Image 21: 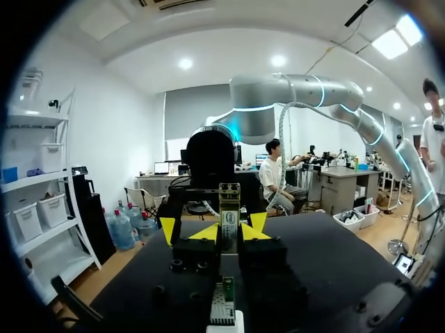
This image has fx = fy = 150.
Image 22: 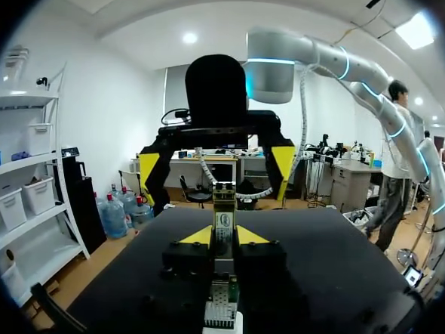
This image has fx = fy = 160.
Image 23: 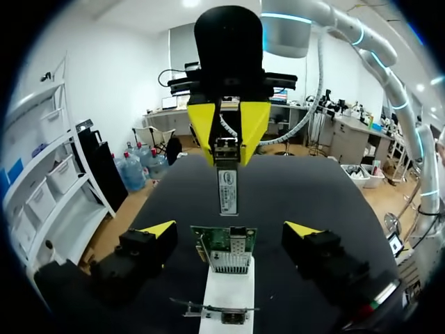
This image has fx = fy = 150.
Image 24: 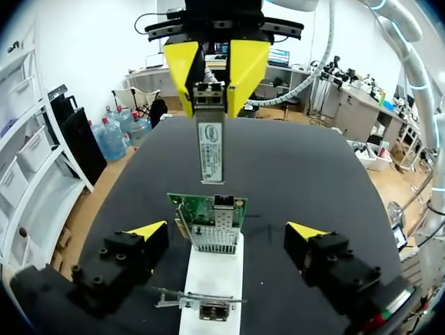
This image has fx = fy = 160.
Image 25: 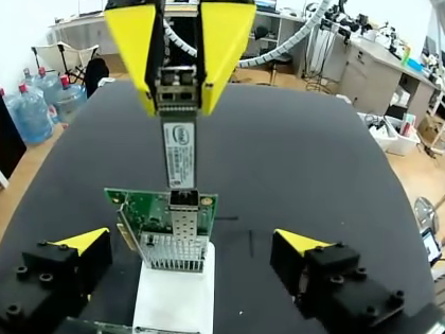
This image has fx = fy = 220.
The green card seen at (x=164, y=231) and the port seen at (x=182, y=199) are 5 centimetres apart.
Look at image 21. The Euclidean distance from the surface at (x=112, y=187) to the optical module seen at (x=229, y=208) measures 230 centimetres.
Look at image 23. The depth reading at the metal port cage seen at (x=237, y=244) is 13 centimetres.
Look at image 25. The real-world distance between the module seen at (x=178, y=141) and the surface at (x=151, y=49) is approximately 5 centimetres.
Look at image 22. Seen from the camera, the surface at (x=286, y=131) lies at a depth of 278 centimetres.
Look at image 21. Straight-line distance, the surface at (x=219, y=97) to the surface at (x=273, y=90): 282 centimetres.
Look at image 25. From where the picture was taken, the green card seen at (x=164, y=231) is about 15 centimetres away.
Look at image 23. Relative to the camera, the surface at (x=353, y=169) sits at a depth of 140 centimetres.
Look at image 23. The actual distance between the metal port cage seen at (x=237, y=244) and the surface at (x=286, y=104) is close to 256 centimetres.
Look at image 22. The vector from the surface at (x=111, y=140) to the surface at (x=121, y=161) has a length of 38 centimetres.
